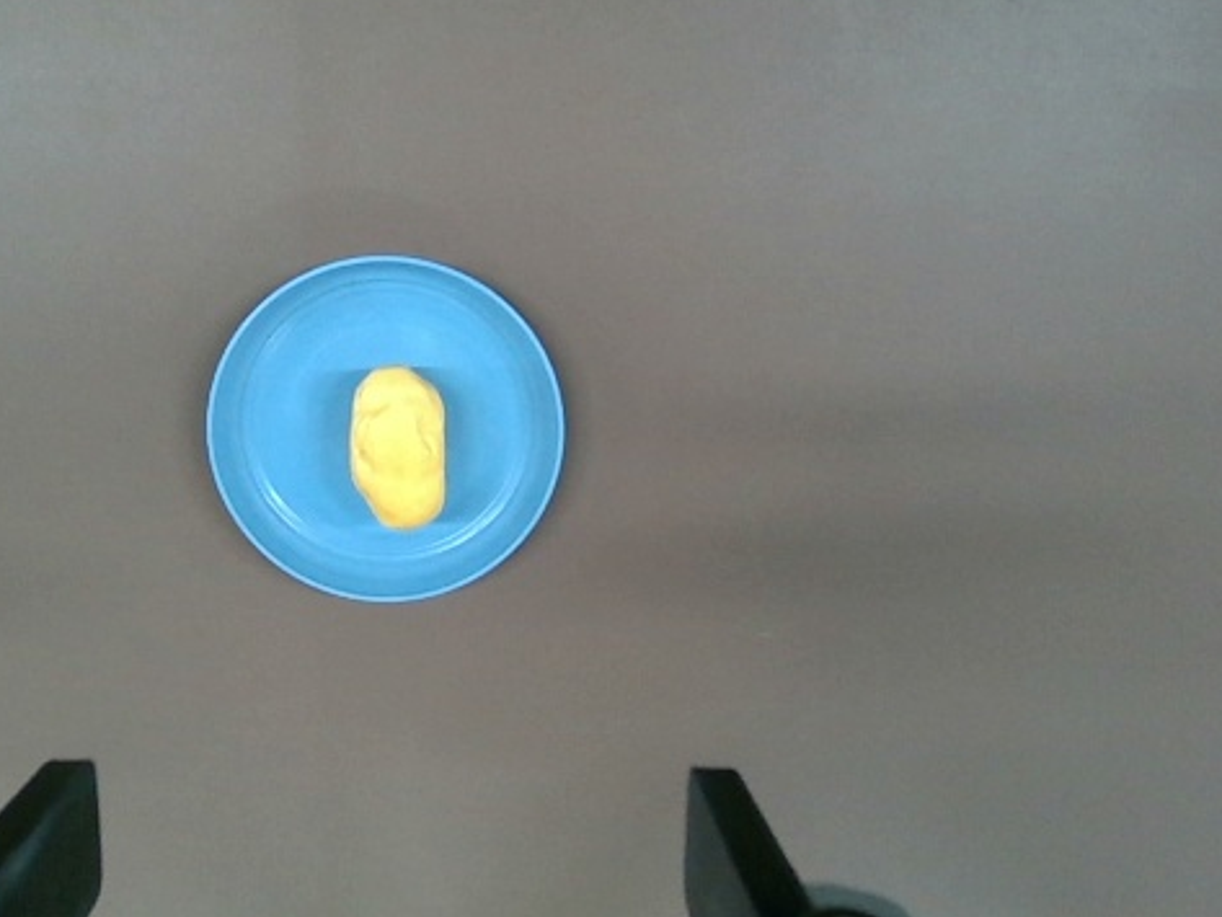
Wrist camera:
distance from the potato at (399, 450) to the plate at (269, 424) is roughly 9.0 cm
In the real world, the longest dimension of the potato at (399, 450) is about 8.6 cm.
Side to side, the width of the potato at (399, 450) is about 5.1 cm.
